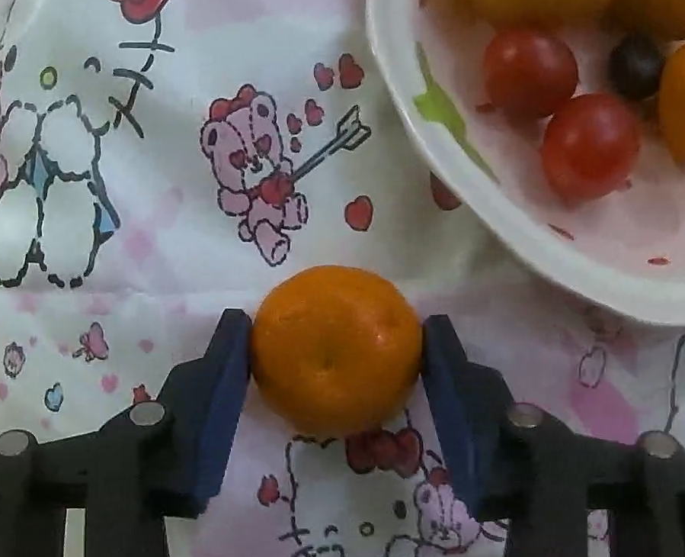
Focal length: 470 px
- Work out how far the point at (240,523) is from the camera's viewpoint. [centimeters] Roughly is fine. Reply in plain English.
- Estimated at 12 cm.
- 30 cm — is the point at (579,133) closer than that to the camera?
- yes
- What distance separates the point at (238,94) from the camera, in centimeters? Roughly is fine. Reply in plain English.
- Roughly 13 cm from the viewpoint.
